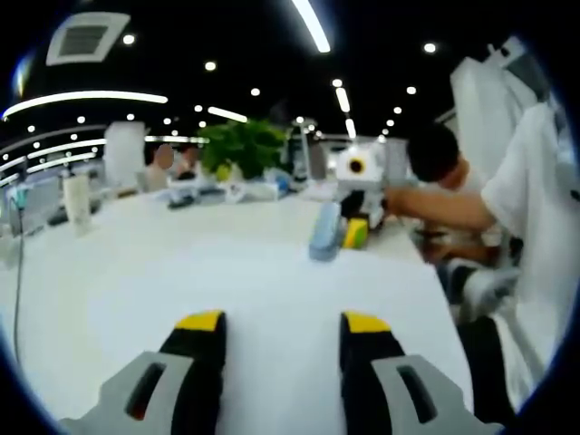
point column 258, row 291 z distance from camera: 15.5 cm
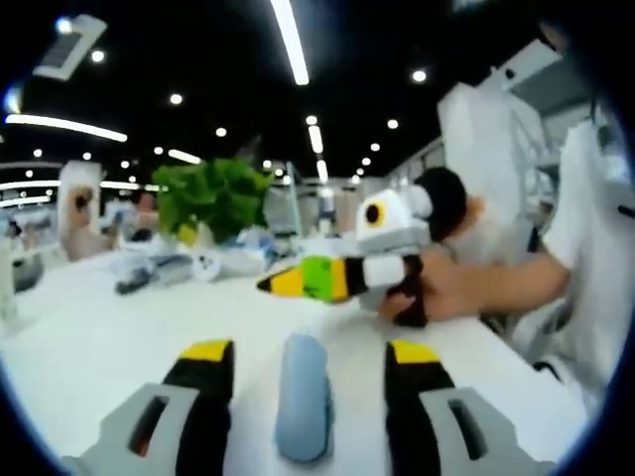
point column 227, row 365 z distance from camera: 8.4 cm
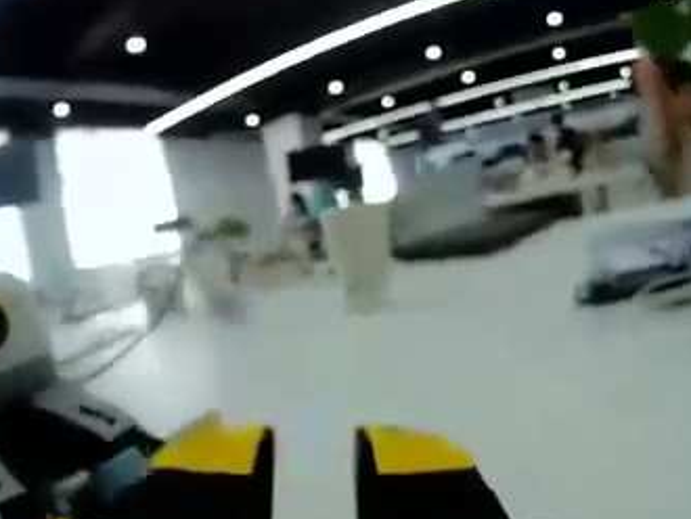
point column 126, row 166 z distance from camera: 483.1 cm
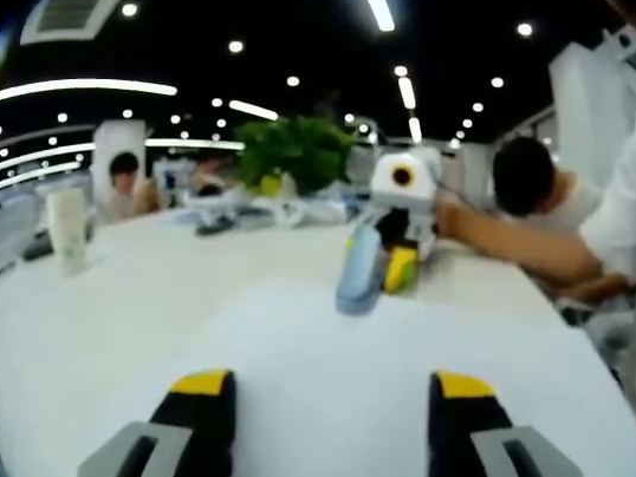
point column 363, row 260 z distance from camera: 17.8 cm
